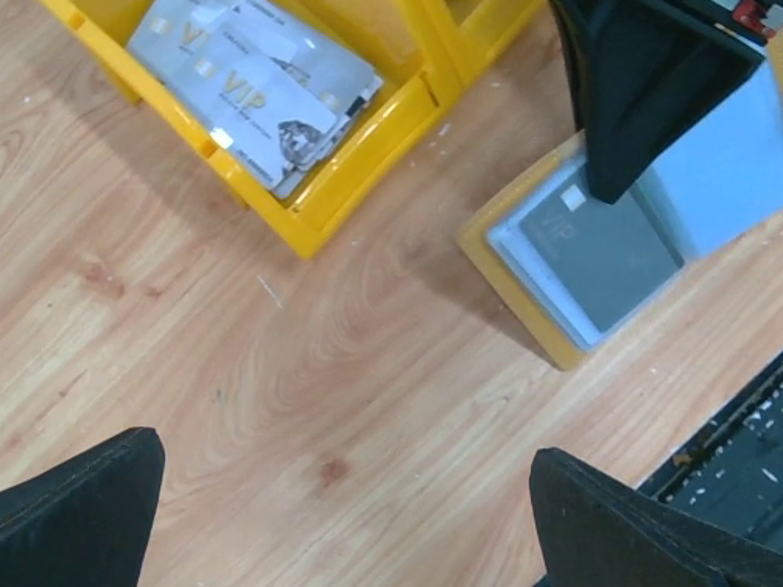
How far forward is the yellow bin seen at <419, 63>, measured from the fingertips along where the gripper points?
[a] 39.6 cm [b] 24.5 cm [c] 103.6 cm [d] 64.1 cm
[b]
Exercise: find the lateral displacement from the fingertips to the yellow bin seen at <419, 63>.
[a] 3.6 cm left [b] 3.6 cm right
[b]
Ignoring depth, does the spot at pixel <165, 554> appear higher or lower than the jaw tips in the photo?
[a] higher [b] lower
[b]
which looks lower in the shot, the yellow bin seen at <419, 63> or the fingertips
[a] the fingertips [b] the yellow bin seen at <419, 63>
[a]
